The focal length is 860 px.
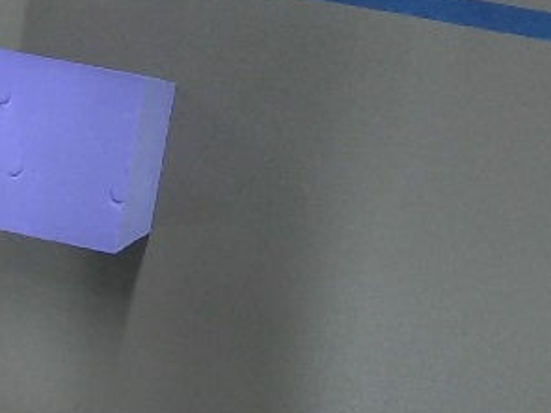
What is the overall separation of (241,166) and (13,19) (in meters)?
0.109

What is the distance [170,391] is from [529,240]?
0.150 meters

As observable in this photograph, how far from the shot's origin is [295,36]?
0.328 metres

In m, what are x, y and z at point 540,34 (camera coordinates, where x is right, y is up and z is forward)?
(0.096, 0.063, 0.324)

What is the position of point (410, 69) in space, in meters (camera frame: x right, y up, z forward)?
(0.050, 0.051, 0.328)

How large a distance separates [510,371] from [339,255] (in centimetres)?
7.6

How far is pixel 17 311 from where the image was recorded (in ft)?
1.137

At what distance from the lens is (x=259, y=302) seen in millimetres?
340

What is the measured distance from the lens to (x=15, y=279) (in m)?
0.345

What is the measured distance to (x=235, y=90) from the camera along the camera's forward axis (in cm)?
33.2

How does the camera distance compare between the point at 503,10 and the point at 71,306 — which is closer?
the point at 503,10

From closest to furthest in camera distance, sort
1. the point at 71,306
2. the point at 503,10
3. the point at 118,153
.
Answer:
1. the point at 118,153
2. the point at 503,10
3. the point at 71,306

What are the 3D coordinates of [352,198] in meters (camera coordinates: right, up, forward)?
(0.029, 0.003, 0.334)

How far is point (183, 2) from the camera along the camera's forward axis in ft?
1.081

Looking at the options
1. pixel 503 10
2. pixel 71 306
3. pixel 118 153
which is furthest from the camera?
pixel 71 306

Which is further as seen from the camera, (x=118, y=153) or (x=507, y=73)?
(x=507, y=73)

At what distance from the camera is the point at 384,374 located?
341mm

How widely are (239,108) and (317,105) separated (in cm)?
3.0

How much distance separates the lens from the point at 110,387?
1.141 feet

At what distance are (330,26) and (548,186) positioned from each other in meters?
0.099

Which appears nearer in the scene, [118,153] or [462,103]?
[118,153]

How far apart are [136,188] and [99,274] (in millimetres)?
64

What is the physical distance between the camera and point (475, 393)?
1.114 ft
